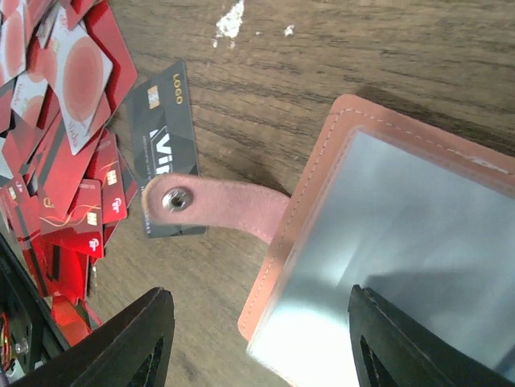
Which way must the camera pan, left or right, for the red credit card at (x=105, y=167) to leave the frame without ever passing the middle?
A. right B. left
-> A
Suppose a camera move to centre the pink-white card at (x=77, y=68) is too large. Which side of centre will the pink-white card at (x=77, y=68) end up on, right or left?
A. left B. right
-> B
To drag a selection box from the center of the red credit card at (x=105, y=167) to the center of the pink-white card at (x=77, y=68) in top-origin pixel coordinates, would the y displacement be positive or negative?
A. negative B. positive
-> A
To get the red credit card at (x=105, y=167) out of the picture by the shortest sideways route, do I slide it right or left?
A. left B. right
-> A
